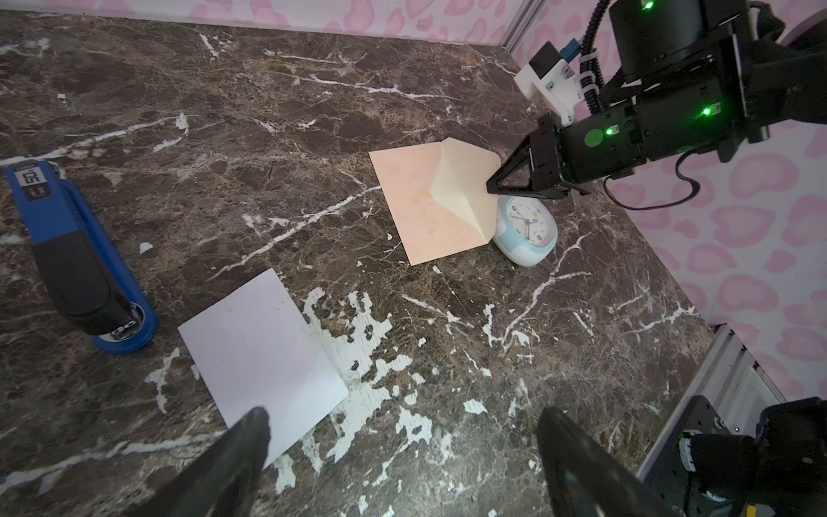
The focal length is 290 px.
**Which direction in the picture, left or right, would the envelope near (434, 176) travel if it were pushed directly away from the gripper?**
right

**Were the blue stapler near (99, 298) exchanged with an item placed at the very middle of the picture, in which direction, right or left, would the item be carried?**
left

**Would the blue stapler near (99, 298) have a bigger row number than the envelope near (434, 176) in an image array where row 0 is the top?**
yes

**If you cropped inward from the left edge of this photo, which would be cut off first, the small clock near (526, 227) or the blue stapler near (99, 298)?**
the blue stapler

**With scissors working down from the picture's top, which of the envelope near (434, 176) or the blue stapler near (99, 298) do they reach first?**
the envelope

